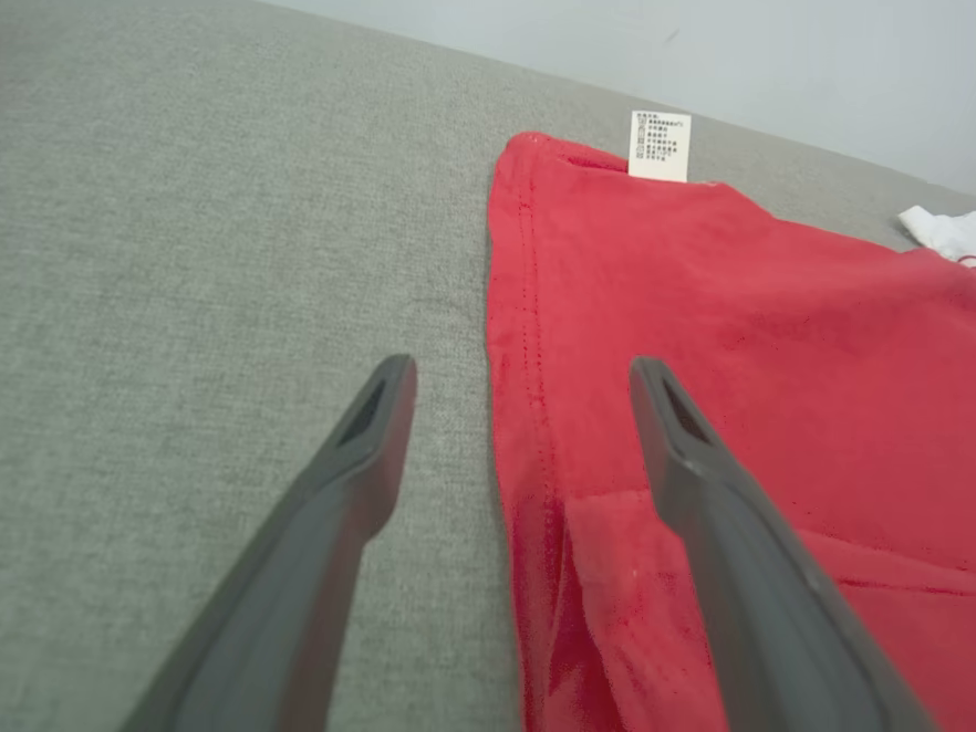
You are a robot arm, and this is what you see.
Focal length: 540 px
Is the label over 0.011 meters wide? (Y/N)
Y.
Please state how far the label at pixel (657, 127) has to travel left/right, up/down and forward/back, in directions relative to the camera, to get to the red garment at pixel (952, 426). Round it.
Right by 0.11 meters, down by 0.12 meters, back by 0.02 meters.
